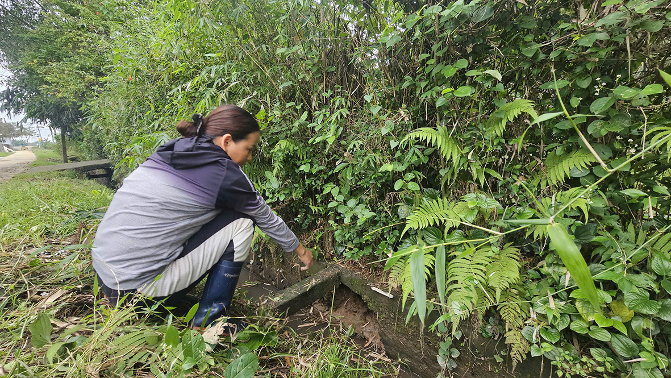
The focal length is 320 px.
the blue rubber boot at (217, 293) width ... 0.13 meters
